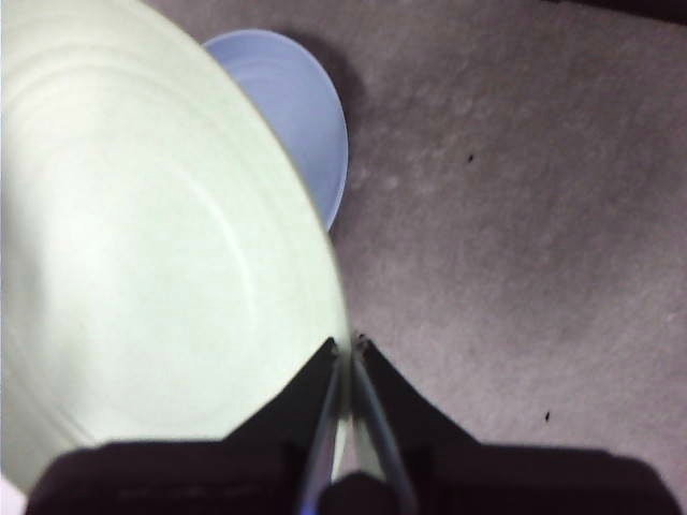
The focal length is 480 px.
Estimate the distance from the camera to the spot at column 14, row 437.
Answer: 19.3 cm
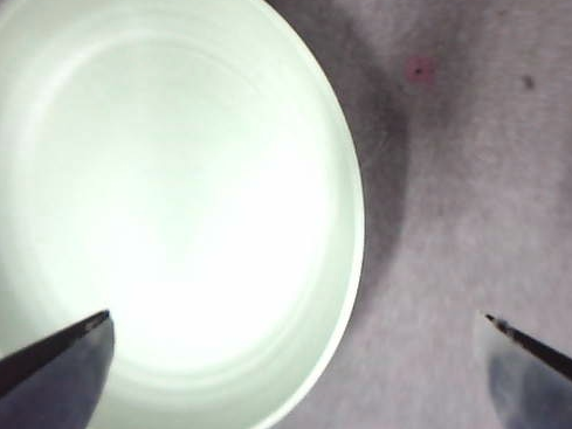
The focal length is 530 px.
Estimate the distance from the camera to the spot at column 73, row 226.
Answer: 25.9 cm
